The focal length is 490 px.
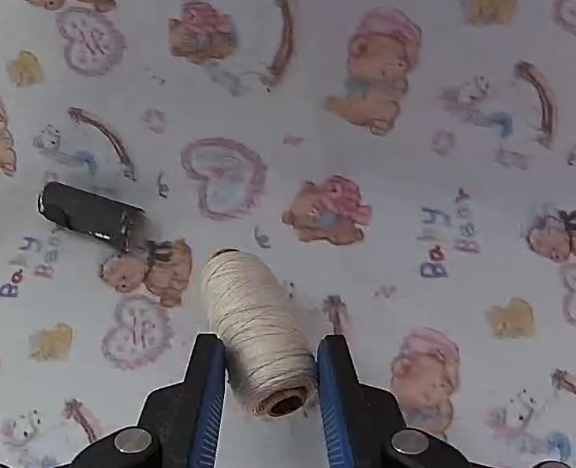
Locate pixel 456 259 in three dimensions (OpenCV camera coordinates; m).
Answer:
(0.062, 0.009, 0.171)

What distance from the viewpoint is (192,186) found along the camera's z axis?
0.192 meters

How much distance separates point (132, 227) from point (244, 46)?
85 mm

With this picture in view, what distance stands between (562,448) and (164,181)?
0.179 m

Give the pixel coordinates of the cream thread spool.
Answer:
[259,342]

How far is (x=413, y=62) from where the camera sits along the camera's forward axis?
0.146 metres

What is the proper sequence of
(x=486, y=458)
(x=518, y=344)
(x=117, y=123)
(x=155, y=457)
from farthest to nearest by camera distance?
(x=117, y=123) > (x=518, y=344) > (x=486, y=458) > (x=155, y=457)

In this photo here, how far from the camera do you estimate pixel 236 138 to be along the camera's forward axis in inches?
6.95

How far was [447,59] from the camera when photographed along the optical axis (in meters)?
0.143

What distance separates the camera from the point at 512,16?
12.7cm

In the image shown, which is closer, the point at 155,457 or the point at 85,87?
the point at 155,457

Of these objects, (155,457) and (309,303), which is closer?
(155,457)

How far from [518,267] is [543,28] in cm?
8.6

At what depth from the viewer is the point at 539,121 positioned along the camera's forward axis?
0.516 feet

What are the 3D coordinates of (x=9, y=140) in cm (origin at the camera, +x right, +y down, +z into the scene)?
(-12.5, -4.1, 18.9)

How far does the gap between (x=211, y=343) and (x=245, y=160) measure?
0.299 feet

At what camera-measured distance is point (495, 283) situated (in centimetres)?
16.5

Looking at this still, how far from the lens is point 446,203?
18.2 centimetres
